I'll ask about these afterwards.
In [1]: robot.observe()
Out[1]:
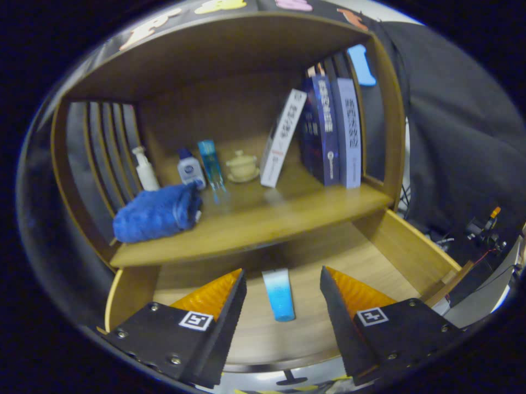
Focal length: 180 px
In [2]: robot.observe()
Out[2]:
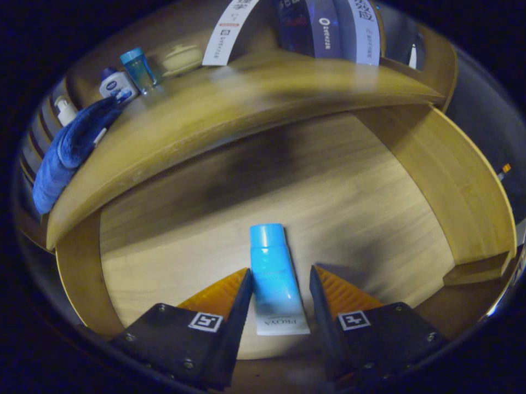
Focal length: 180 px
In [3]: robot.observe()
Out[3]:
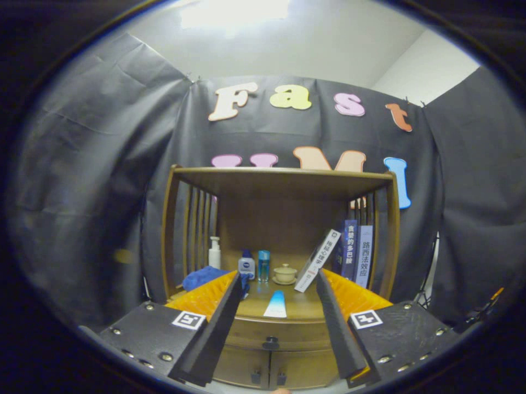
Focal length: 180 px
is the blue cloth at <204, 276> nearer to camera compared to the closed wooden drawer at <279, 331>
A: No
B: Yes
A
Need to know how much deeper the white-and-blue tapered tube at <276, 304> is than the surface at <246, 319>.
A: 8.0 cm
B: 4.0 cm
A
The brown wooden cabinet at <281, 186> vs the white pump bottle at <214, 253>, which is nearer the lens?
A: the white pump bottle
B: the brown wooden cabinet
B
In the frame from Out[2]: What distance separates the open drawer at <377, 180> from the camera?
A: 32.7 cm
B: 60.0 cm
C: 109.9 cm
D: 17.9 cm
D
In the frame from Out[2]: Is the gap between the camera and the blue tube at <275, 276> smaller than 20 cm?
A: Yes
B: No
A
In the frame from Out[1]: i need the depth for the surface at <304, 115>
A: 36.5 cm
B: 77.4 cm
A
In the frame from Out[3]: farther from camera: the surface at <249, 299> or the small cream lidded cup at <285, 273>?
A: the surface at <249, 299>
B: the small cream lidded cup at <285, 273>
B
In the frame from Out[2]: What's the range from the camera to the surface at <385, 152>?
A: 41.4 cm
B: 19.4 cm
B
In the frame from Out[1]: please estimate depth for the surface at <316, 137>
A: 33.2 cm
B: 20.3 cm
A
